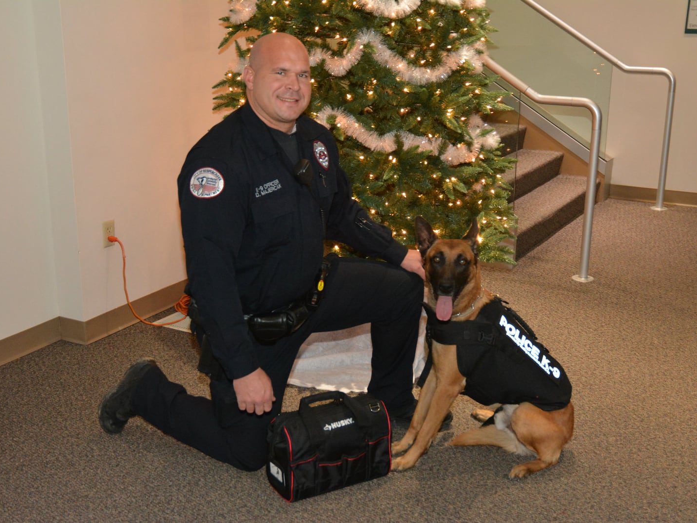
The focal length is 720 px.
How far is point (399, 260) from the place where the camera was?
2950 millimetres

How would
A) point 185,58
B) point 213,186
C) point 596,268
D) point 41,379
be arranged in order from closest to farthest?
point 213,186
point 41,379
point 185,58
point 596,268

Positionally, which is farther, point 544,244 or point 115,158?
point 544,244

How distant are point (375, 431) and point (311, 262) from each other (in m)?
0.65

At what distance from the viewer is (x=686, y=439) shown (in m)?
2.97

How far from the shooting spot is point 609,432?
9.90ft

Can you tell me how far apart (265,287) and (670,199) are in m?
5.64

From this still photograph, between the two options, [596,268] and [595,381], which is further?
[596,268]

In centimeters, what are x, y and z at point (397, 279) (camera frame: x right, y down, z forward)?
(19, 7, 287)

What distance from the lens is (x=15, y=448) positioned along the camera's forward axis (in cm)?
281

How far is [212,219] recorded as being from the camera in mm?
2305

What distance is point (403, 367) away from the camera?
2.99 m

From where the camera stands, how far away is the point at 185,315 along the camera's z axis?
4.20 meters

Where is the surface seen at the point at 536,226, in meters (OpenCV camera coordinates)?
(1.44, -0.27, 5.56)

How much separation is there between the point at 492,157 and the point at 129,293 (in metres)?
2.12

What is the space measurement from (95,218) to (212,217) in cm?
166

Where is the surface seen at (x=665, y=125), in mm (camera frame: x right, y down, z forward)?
(2886, -1241, 6624)

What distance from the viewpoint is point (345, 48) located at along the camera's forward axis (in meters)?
3.41

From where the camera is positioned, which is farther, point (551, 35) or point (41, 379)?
point (551, 35)

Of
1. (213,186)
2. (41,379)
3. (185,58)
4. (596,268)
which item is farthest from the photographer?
(596,268)

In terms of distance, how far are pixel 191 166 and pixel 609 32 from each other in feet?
19.0

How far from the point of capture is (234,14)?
3569mm

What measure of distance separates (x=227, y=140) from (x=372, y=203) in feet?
3.90
